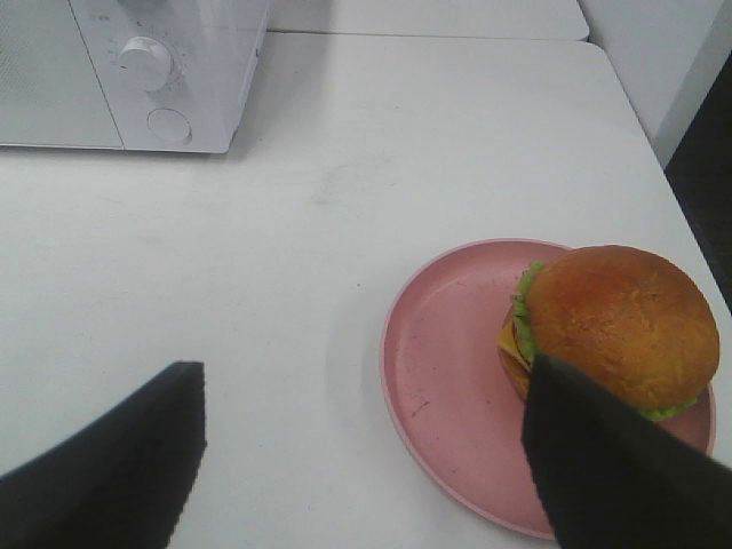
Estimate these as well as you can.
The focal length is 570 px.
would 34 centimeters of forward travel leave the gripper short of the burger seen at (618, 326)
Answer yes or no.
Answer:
no
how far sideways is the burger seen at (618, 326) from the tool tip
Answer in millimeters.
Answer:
right 138 millimeters
